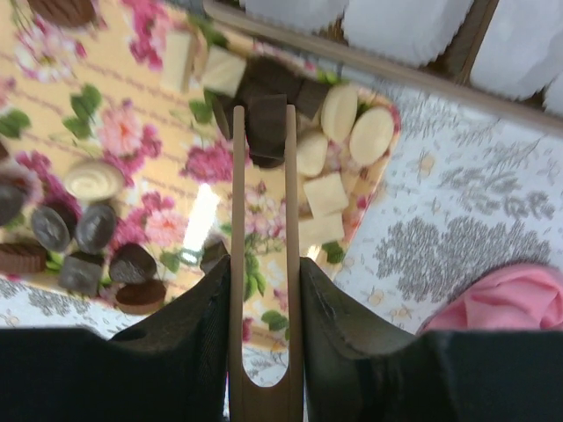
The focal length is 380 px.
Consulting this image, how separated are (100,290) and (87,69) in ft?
0.521

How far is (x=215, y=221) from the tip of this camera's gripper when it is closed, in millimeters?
140

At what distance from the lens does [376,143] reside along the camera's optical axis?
26.3 cm

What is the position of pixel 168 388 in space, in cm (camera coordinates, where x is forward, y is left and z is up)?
(5.2, 1.6, -2.5)

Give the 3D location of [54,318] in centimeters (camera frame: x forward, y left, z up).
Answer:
(29.7, 18.3, -8.7)

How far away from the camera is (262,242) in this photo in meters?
0.291

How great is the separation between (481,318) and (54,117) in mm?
349

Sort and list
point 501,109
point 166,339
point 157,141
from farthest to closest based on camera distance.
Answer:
point 157,141, point 501,109, point 166,339

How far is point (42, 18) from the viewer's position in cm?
22.9

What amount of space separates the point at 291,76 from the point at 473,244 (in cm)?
20.4

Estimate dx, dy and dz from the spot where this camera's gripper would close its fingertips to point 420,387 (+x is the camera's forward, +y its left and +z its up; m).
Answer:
(-0.113, -0.019, 0.003)

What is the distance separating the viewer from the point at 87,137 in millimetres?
253

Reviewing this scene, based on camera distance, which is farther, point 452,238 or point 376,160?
point 452,238

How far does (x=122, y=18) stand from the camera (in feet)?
0.773

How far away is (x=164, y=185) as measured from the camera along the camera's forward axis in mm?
269

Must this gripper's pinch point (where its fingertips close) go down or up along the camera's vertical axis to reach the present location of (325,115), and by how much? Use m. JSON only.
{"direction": "up", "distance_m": 0.083}

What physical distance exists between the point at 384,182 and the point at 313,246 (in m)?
0.073

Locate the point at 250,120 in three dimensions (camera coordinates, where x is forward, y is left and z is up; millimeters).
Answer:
(155, 13, 37)

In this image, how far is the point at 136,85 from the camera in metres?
0.247

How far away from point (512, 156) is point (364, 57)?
16.1cm

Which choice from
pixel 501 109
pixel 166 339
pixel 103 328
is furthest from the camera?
pixel 103 328

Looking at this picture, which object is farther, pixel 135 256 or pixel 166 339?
pixel 135 256

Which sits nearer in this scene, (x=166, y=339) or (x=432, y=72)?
(x=166, y=339)

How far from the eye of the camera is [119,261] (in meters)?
0.267

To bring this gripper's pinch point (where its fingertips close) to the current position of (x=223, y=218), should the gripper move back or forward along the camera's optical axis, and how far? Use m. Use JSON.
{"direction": "forward", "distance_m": 0.133}

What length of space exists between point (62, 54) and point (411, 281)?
0.308 m

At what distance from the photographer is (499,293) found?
315 millimetres
